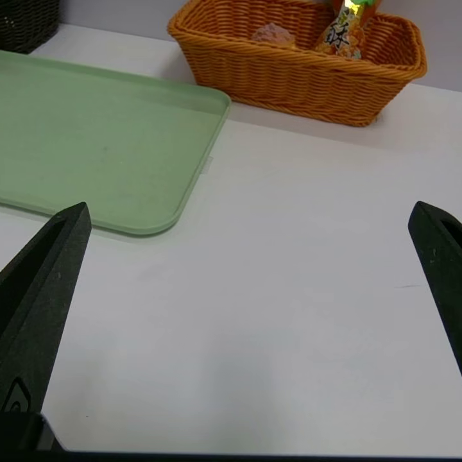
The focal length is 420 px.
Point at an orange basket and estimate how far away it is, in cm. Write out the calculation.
Pixel: (299, 71)
Edges: (188, 63), (427, 63)
Span in pixels = 427 − 188 = 239 px
Physical span ≈ 26.8 cm
Depth = focal length × physical span ÷ span in pixels = 420 × 26.8 ÷ 239 = 47.1 cm
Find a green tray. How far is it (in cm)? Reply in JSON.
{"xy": [10, 135], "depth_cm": 44.6}
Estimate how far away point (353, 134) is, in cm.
50.2
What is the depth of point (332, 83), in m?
0.46
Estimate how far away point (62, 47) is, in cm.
62.5
